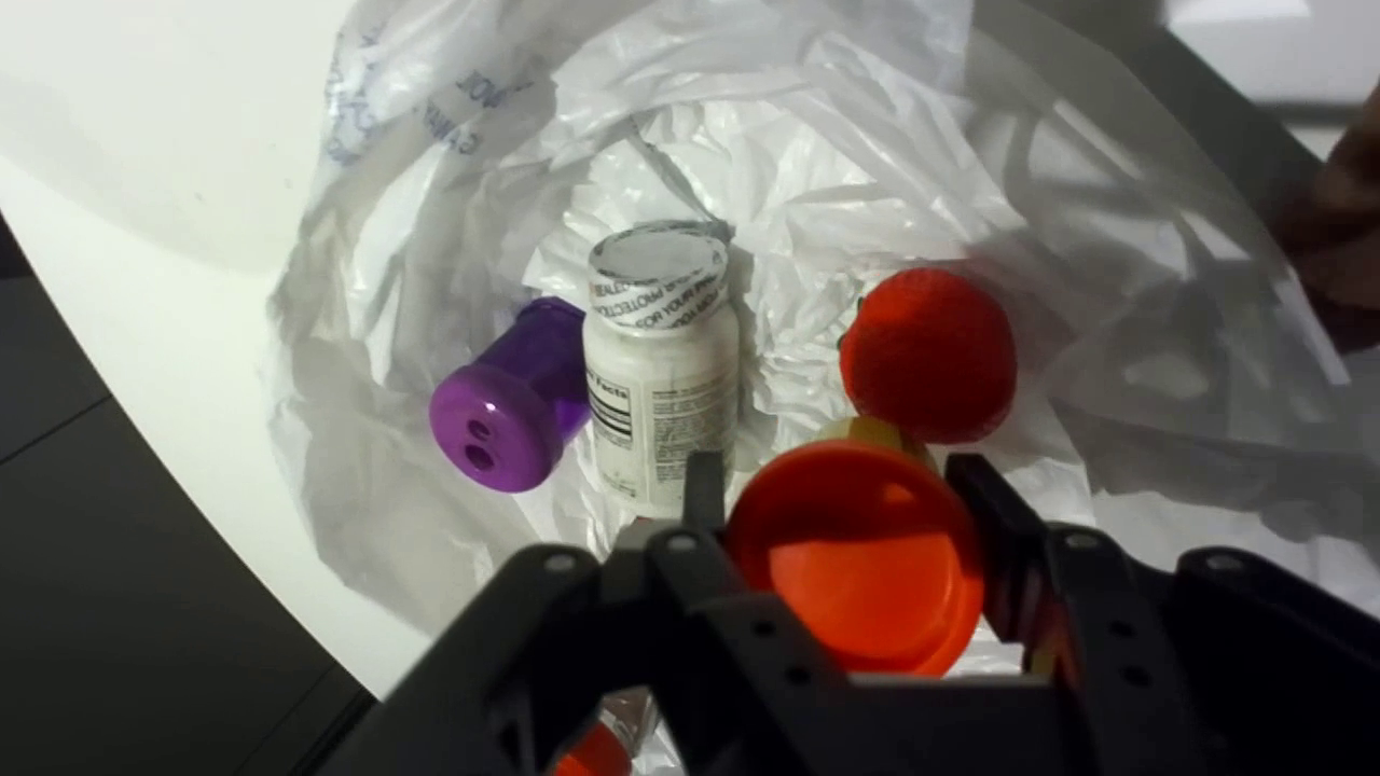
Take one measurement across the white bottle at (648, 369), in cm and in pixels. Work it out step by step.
Real size ≈ 4.4 cm
Endpoints: (585, 369), (739, 369)
Size in pixels = 739 - 585 = 154 px
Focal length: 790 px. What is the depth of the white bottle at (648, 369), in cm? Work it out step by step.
Depth = focal length · real size / size in pixels = 790 · 4.4 / 154 = 22.6 cm
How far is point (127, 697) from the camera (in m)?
1.858
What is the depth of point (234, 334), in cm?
39.1
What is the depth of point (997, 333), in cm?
17.6
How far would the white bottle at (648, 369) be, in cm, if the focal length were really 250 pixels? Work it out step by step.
Depth = focal length · real size / size in pixels = 250 · 4.4 / 154 = 7.1 cm
